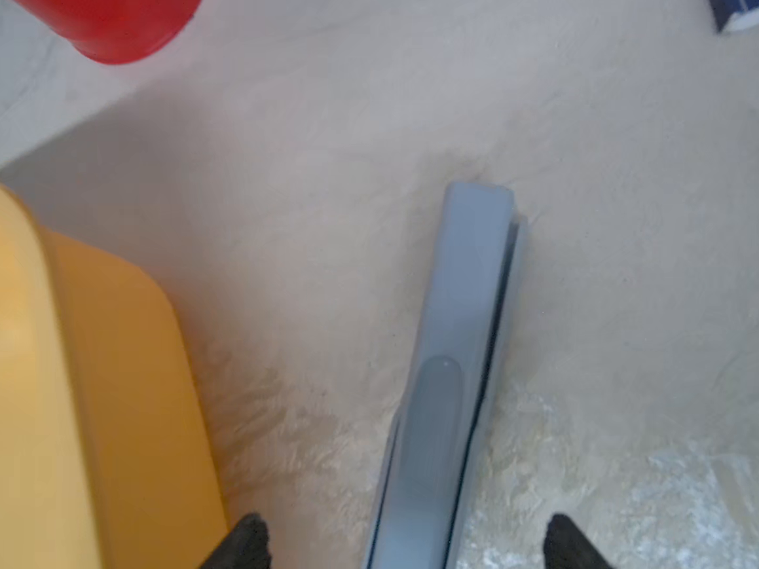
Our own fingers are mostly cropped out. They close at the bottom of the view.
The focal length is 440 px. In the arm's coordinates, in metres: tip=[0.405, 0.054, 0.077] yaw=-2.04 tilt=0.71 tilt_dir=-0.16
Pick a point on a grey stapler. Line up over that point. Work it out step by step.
Grey stapler: pixel (454, 319)
Going straight down, the gripper lands at: (435, 517)
Gap right in the picture ≈ 0.007 m
Gap up in the picture ≈ 0.051 m
Picture right, in the arm's axes = (cos(yaw), sin(yaw)) = (cos(-2.04), sin(-2.04)) = (-0.452, -0.892)
Picture up, in the arm's axes = (-sin(yaw), cos(yaw)) = (0.892, -0.452)
Move = gap right · picture right + gap up · picture up = 0.007 · (-0.452, -0.892) + 0.051 · (0.892, -0.452) = (0.042, -0.029) m
Target = tip + move = (0.405, 0.054) + (0.042, -0.029) = (0.447, 0.025) m
Distance to move = √(0.042² + (-0.029)²) = 0.051 m
Lined up before the move (within 0.02 m)? 0.051 ≥ 0.02, so no
